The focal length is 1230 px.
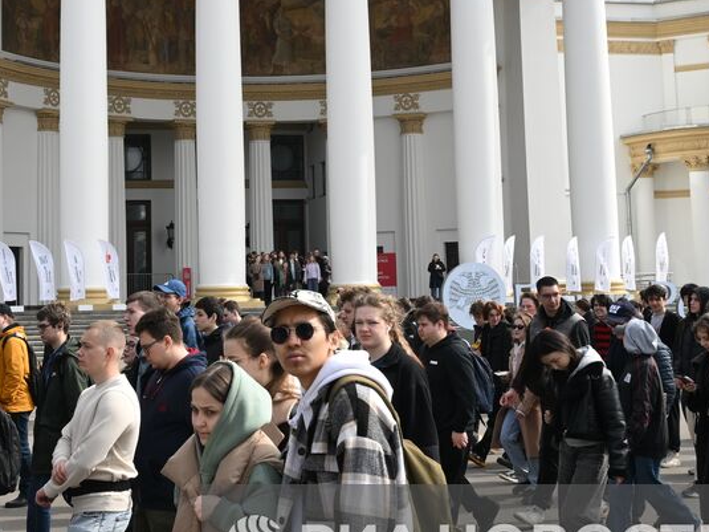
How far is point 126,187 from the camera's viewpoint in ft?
105

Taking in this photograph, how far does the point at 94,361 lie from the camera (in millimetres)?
5633

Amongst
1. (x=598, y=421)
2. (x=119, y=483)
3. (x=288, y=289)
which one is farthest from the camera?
(x=288, y=289)

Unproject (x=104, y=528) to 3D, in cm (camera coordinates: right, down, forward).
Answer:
(-116, 121, 570)

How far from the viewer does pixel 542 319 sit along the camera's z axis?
10.4m

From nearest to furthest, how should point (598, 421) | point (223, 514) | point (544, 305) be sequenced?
point (223, 514) → point (598, 421) → point (544, 305)

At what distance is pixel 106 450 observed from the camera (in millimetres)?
5668

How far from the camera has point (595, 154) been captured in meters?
26.2

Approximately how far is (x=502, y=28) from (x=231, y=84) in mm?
8443

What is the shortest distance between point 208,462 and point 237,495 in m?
0.19

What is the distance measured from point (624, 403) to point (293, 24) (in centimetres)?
2418

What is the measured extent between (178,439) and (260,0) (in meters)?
27.1

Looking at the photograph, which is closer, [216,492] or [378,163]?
[216,492]

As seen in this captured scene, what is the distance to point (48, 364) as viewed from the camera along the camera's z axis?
353 inches

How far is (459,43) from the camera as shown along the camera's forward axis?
25664 mm

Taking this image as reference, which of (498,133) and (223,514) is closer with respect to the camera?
(223,514)

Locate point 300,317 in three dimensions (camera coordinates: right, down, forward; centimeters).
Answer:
(-18, 16, 395)

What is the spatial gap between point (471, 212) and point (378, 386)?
2181 cm

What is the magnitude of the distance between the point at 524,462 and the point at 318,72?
72.7ft

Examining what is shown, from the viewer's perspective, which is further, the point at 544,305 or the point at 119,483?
the point at 544,305

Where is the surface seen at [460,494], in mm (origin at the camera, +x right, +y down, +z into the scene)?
(696, 1528, 8629)

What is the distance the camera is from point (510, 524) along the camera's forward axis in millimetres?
10045

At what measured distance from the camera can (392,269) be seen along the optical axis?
31.6m
